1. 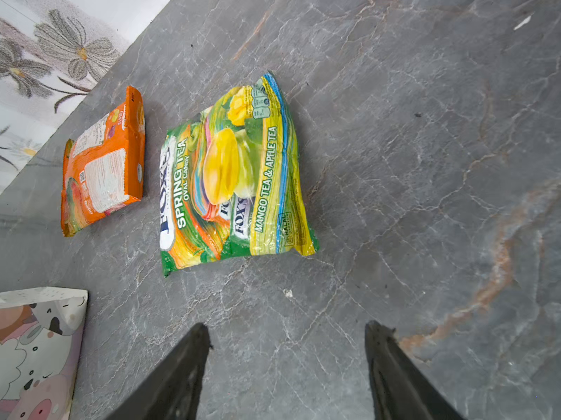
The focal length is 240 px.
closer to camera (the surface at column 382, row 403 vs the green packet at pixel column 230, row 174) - the surface at column 382, row 403
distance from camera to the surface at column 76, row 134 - 404 mm
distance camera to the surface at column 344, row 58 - 176 mm
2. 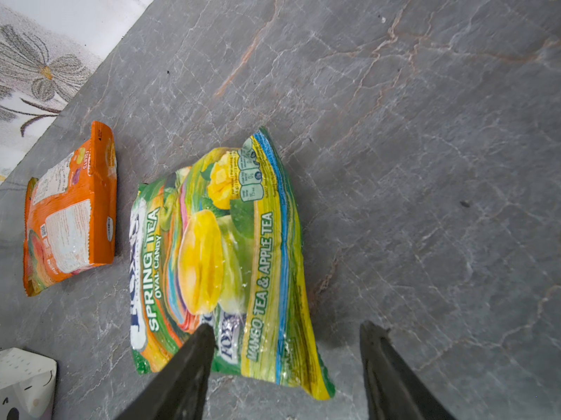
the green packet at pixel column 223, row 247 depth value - 124 mm
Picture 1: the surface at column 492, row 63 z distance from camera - 130 mm
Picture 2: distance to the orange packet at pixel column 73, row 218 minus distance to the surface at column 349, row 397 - 114 mm
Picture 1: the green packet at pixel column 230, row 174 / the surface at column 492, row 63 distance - 167 mm
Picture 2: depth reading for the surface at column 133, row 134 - 250 mm
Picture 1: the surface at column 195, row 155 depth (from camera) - 185 mm
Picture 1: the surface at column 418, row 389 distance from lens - 69 mm
